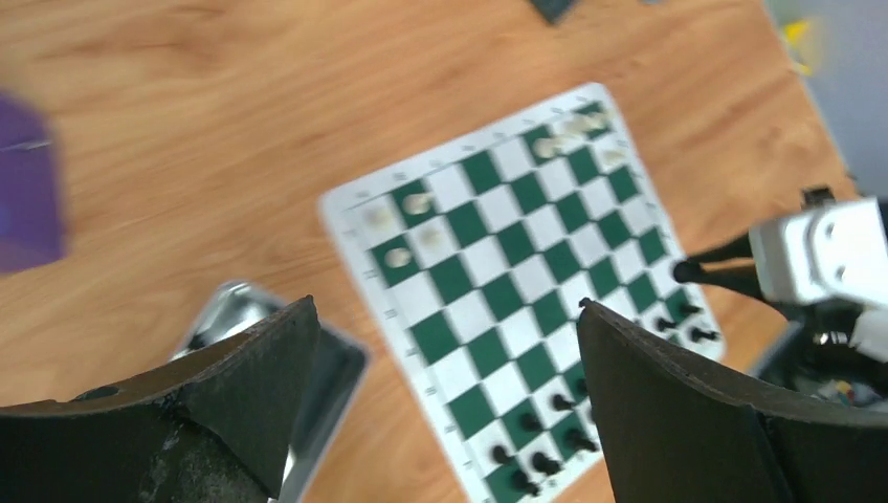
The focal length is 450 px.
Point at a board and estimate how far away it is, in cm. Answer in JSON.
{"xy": [513, 224], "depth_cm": 43.1}
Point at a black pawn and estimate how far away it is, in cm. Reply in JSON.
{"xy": [544, 463], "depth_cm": 41.3}
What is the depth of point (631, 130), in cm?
49.7
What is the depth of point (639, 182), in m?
0.49
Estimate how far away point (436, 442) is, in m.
0.38
